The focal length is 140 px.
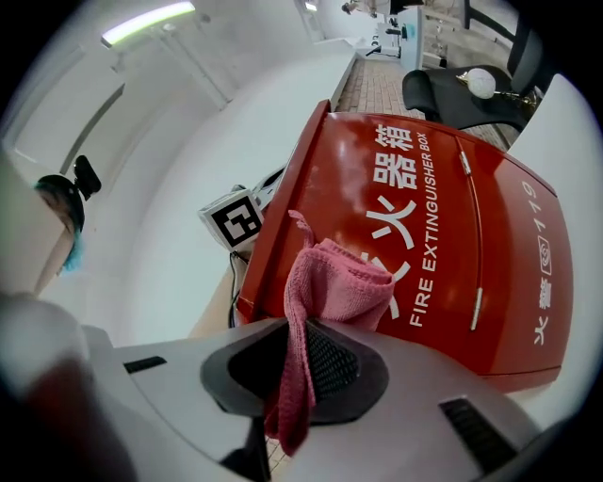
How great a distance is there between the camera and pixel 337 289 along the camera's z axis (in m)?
0.109

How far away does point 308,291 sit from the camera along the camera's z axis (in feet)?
0.362

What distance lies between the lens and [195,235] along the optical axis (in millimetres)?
612

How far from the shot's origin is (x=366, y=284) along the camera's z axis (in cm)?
10.3

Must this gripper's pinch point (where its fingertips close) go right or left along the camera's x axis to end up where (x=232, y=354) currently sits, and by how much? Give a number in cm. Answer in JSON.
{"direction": "left", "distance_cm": 2.4}

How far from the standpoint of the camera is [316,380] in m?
0.083

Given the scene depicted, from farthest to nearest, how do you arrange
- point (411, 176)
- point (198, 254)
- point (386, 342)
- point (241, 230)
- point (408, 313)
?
1. point (198, 254)
2. point (241, 230)
3. point (411, 176)
4. point (408, 313)
5. point (386, 342)

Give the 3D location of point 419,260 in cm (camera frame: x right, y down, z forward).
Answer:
(10.0, 0.9, 9.6)

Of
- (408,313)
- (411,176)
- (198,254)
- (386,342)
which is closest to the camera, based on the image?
(386,342)

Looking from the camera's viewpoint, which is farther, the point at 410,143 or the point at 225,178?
the point at 225,178

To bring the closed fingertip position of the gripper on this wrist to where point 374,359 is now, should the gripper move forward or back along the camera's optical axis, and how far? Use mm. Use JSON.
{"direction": "back", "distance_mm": 56}

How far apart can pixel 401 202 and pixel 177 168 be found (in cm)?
171.4

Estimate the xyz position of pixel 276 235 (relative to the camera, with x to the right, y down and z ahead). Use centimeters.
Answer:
(-2.1, -1.2, 13.4)

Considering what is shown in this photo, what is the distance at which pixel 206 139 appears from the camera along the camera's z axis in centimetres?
98.2

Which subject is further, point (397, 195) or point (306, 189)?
point (306, 189)

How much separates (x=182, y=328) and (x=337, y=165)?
2.716 feet

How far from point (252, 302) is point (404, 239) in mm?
146

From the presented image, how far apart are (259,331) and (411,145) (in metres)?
0.237

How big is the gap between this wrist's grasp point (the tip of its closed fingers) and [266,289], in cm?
3.7

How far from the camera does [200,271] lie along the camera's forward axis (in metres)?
0.538

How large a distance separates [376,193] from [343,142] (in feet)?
0.273

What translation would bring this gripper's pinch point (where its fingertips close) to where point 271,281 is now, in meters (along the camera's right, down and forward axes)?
(-0.018, -0.022, 0.026)

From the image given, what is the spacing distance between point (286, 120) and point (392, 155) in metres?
0.839

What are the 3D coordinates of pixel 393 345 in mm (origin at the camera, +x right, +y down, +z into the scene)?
(52, 53, 61)

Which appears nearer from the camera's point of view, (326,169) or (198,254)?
(326,169)

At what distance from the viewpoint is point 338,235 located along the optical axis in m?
0.123

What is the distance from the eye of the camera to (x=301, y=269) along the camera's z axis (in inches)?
4.41
